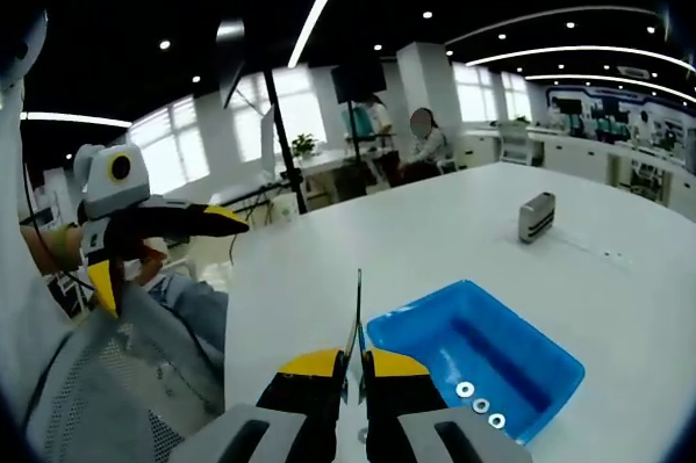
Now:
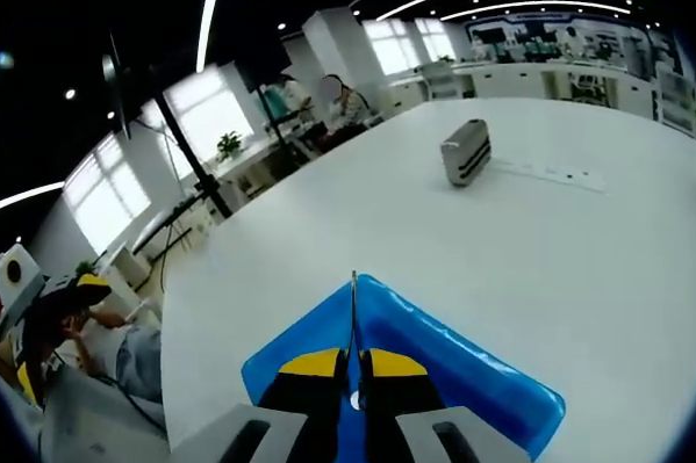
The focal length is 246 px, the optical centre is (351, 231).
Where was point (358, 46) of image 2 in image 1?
[444, 86]
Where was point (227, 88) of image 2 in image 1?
[312, 91]
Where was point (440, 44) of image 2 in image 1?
[520, 103]
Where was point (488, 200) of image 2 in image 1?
[544, 257]
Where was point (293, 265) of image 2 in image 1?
[385, 267]
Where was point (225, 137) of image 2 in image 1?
[302, 137]
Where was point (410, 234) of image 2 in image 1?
[485, 268]
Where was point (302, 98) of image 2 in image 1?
[384, 123]
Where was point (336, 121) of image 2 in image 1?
[411, 154]
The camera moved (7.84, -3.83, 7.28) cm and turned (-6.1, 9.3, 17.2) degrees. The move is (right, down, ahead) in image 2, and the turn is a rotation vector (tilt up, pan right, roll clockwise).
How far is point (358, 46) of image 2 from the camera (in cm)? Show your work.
Match in image 1: (444, 86)
Lens distortion: too large to triangulate
Depth by eye ≈ 316.0 cm
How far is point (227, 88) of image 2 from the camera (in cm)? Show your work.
Match in image 1: (312, 91)
Lens distortion: too large to triangulate
Depth by eye ≈ 332.0 cm
